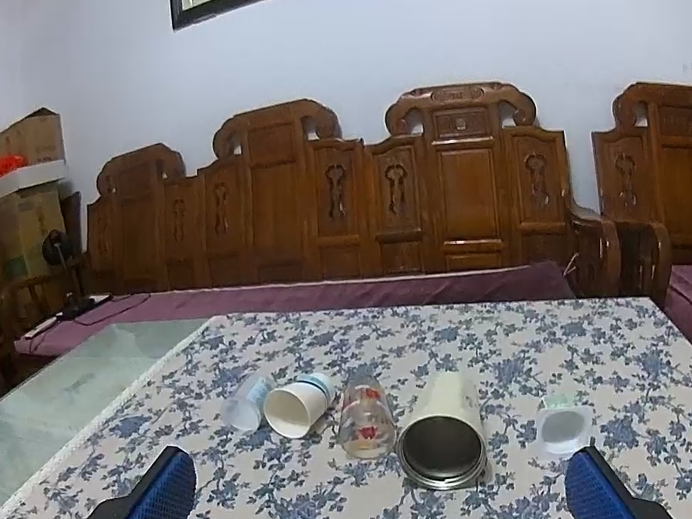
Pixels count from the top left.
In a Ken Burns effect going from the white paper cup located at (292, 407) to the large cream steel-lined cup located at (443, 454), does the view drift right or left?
right
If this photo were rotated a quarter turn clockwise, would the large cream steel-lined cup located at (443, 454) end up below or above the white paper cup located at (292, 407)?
below
